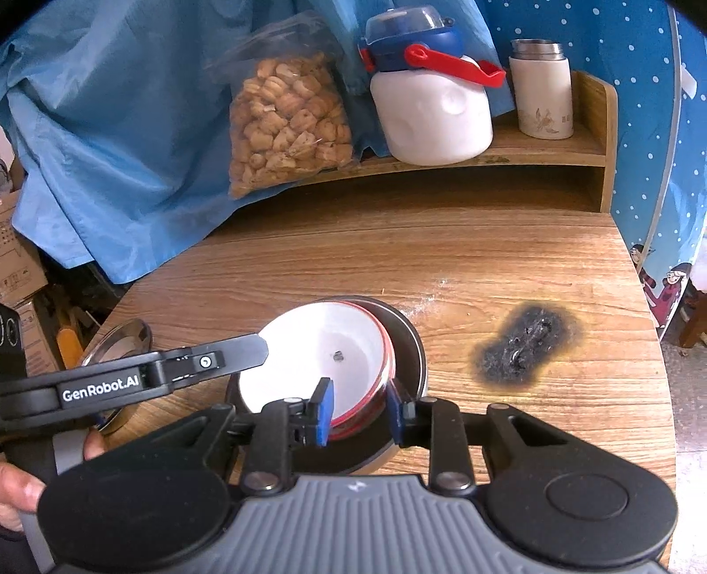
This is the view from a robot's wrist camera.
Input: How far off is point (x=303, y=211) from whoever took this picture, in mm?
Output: 456 mm
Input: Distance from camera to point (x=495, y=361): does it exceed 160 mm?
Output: Yes
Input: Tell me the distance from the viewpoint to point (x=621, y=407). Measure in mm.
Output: 152 mm
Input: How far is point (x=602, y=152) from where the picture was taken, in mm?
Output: 231 mm
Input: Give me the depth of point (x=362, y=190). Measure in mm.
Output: 447 mm
